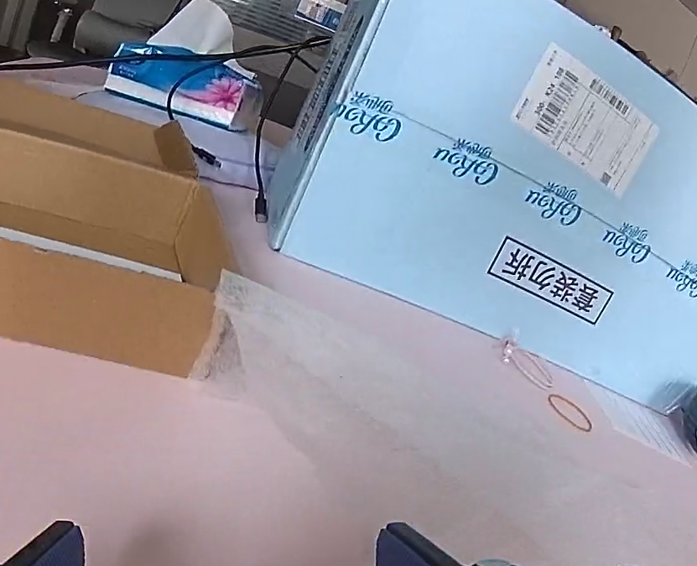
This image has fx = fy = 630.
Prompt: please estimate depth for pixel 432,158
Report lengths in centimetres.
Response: about 48 centimetres

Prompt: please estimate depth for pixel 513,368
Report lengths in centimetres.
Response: about 51 centimetres

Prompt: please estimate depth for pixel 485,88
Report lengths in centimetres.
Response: about 47 centimetres

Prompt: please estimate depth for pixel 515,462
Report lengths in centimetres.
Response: about 36 centimetres

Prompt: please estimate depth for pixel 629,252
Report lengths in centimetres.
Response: about 54 centimetres

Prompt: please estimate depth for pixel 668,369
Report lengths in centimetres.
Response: about 60 centimetres

